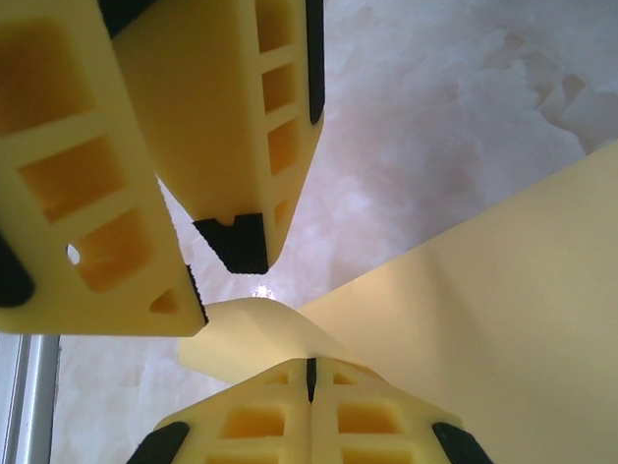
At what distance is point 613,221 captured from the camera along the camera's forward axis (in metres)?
0.130

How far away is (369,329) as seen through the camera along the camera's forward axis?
0.486 ft

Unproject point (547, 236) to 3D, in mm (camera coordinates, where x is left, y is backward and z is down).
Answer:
(-85, -136, 2)

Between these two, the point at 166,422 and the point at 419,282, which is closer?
the point at 166,422

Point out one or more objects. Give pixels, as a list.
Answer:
- paper [292,334]

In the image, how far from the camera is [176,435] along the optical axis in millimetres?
60

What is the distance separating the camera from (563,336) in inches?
4.81

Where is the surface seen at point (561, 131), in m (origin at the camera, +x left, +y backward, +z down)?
(-0.099, -0.150, -0.039)

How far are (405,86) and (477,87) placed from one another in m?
0.034

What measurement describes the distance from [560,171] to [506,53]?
66 millimetres

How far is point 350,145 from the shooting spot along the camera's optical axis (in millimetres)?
189

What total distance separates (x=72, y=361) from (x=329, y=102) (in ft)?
0.637

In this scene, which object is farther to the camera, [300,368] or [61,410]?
[61,410]

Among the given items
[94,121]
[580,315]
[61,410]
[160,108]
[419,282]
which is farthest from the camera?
[61,410]

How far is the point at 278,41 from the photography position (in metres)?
0.075

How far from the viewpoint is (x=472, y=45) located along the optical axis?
18.4cm

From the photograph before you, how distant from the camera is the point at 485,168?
0.156m

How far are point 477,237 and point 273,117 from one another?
0.103 m
